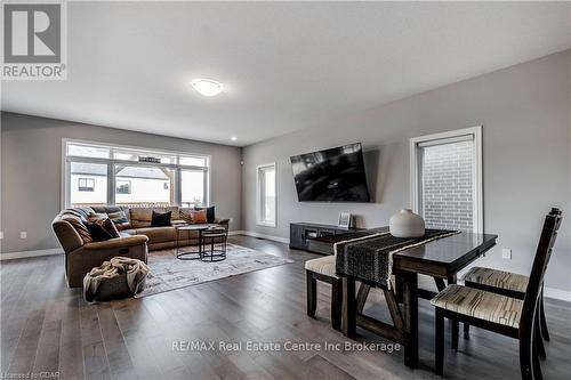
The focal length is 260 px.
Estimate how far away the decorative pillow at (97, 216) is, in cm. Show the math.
Edge pixels: (88, 217), (108, 216)
Actual size ≈ 35.9 cm
Apparent size = sqrt((108 - 88)^2 + (217 - 216)^2) = 20 px
Depth = focal length * actual size / apparent size = 260 * 35.9 / 20 = 466.7 cm
